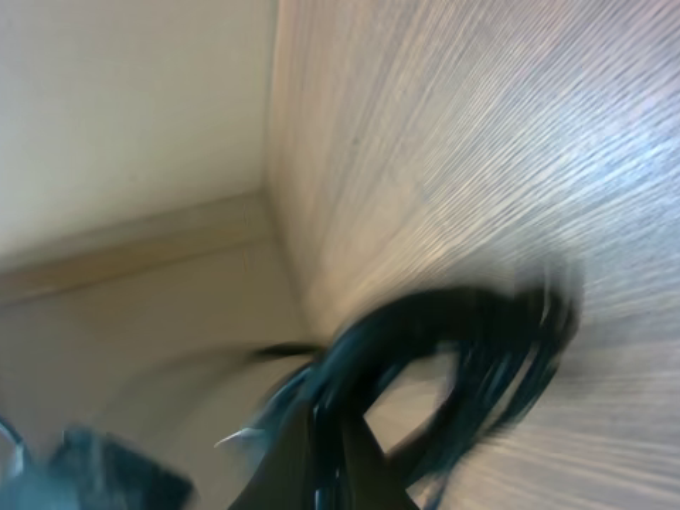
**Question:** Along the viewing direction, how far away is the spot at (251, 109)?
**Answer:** 76.3 centimeters

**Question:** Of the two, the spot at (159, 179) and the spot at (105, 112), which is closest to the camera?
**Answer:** the spot at (105, 112)

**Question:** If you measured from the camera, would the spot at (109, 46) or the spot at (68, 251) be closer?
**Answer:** the spot at (109, 46)

